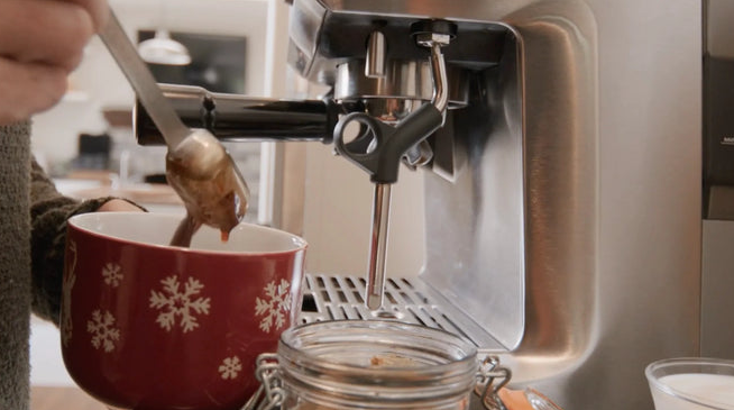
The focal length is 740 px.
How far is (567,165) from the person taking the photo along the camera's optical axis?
0.49 meters

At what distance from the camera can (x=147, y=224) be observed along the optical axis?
1.62 ft

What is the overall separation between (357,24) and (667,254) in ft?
0.85

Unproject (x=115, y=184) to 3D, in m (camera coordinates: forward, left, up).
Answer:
(3.89, 1.33, 0.11)

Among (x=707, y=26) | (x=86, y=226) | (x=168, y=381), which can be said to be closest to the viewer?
(x=168, y=381)

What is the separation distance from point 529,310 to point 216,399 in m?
0.22

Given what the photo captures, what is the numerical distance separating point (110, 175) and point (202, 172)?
4432 millimetres

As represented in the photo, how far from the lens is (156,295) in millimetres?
360

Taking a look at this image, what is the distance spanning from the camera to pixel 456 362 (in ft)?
1.10

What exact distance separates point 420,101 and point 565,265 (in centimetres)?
14

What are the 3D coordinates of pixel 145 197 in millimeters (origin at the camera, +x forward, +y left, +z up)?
(3114, 935, 33)

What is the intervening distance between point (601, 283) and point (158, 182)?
3.76m

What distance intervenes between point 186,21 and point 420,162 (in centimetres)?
520

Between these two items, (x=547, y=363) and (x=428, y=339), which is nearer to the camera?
(x=428, y=339)

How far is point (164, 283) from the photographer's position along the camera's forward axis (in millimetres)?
359

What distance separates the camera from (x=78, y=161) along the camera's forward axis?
5.14 meters

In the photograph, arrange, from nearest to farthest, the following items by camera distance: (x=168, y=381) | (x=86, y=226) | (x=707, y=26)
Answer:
(x=168, y=381), (x=86, y=226), (x=707, y=26)

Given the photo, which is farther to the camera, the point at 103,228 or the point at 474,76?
the point at 474,76

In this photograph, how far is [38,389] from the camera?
187 centimetres

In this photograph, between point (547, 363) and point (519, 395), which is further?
point (547, 363)

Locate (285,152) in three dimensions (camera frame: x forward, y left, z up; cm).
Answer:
(133, 15, 9)

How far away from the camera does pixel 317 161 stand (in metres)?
1.19

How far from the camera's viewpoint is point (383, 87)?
0.50 metres
